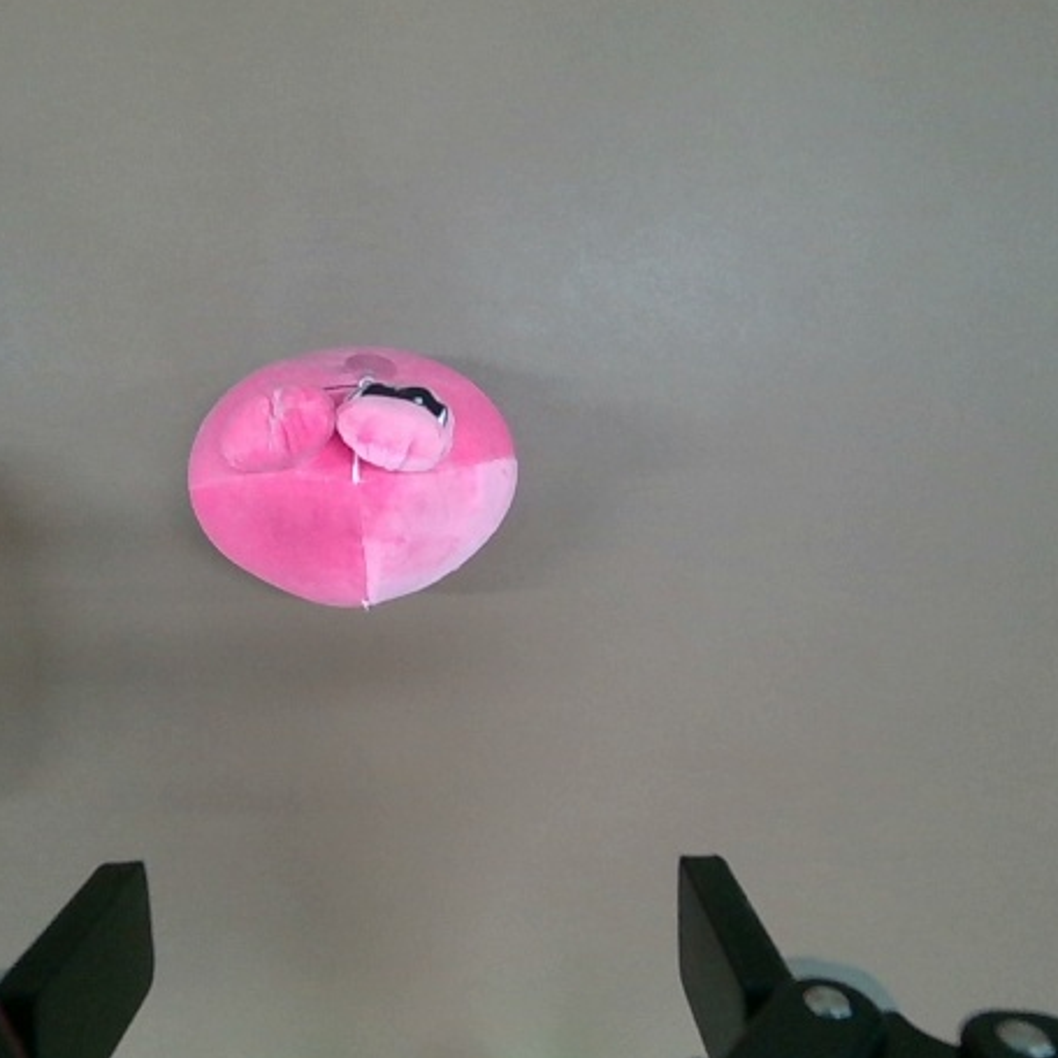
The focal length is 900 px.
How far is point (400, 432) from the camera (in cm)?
41.7
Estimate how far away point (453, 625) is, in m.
0.622
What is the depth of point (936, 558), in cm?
60.7
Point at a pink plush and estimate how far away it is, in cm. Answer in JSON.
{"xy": [353, 469], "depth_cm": 44.8}
